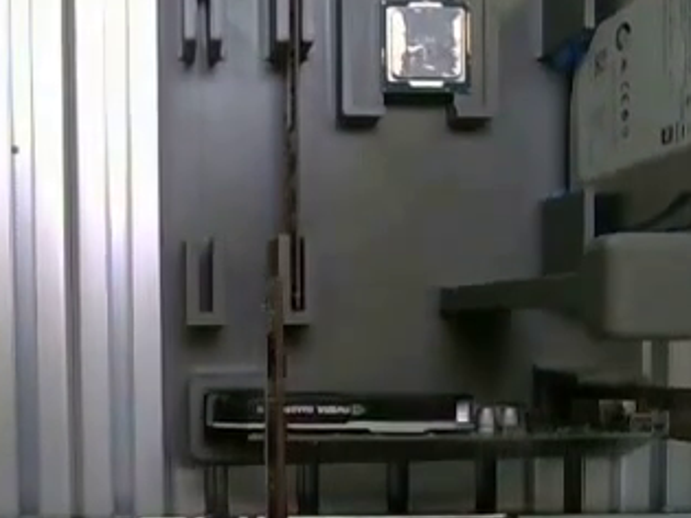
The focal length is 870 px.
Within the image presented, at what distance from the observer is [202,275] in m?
0.344

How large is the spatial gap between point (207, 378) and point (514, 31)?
19.3 cm

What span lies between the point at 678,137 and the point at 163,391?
0.210 metres

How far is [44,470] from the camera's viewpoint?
33.8 cm

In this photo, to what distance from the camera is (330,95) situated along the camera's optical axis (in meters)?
0.369

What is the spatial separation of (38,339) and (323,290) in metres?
0.119

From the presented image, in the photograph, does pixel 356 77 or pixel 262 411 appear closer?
pixel 262 411

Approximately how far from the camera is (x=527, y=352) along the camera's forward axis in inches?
14.98

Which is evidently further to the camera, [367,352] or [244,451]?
[367,352]

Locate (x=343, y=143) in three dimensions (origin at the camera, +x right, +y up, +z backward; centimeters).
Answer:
(-0.2, 4.7, -36.9)

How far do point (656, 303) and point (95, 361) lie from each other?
0.698 ft

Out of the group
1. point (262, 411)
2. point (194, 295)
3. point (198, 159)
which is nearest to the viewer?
point (262, 411)

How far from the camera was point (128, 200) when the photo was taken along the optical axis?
0.355m

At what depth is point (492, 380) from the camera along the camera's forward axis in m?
0.376

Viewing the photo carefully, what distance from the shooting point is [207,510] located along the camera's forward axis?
0.351 meters

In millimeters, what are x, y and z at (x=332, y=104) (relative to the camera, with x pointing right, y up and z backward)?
(-7, 62, -369)

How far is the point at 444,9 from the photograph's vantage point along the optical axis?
371 millimetres
